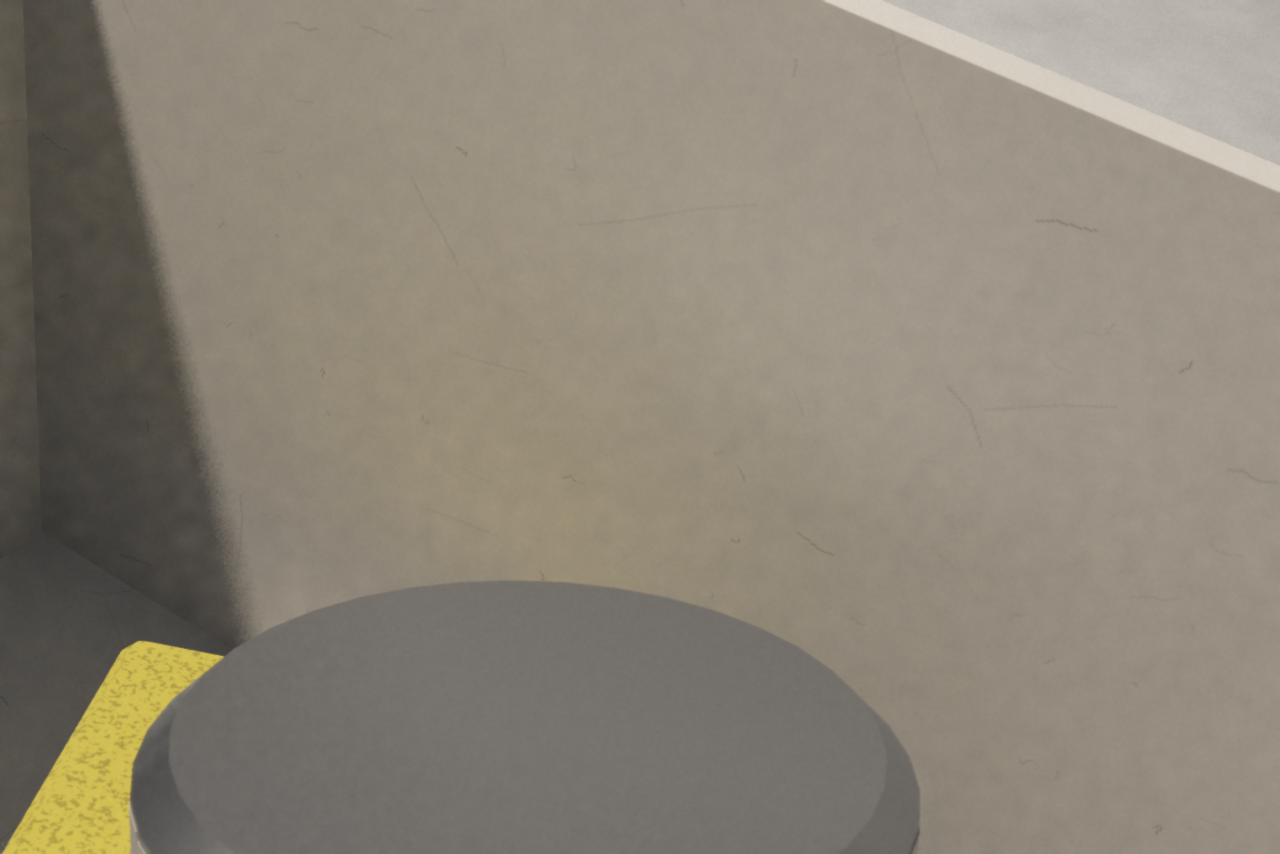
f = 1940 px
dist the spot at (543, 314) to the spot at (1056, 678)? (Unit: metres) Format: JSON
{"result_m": 0.088}

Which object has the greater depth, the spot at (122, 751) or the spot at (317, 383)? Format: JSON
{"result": "spot at (317, 383)"}

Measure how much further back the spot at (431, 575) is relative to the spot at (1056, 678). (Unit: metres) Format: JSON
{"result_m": 0.060}

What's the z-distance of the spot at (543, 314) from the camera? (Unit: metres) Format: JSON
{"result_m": 0.279}

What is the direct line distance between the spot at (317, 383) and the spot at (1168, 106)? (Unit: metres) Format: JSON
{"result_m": 0.381}

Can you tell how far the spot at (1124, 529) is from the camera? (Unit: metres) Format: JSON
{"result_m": 0.243}

